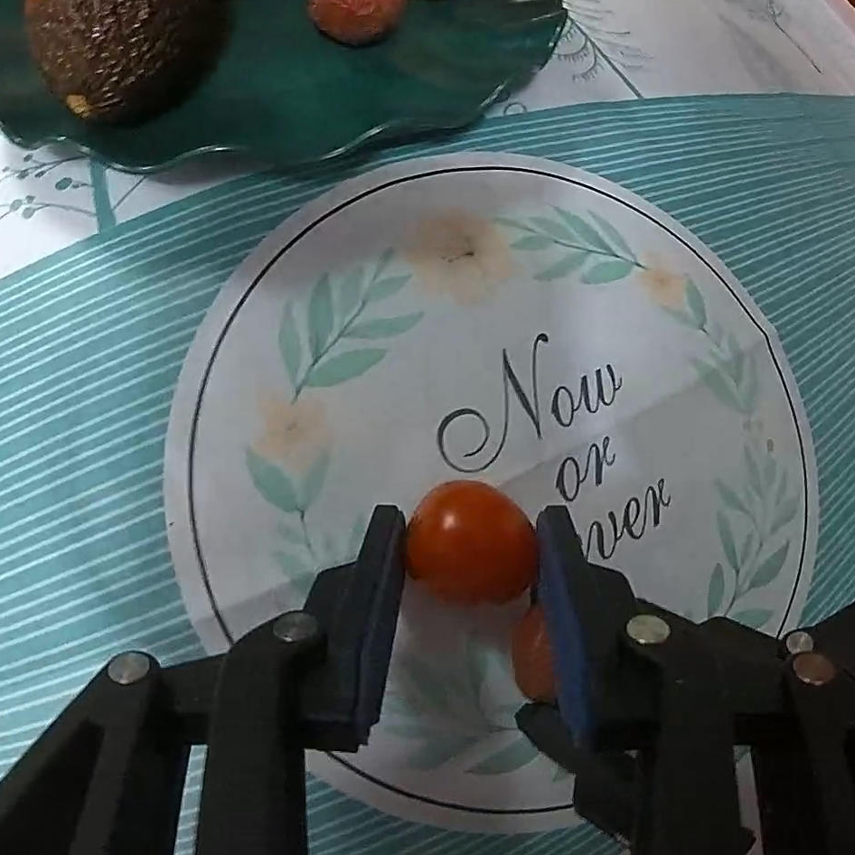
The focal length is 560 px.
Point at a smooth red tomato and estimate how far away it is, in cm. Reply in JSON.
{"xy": [466, 544], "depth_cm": 11.2}
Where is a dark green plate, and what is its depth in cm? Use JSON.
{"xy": [286, 95], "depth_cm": 15.7}
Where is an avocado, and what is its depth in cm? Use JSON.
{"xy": [120, 18], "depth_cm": 10.3}
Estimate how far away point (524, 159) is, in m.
0.177
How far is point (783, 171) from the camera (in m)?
0.220
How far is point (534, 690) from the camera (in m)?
0.113
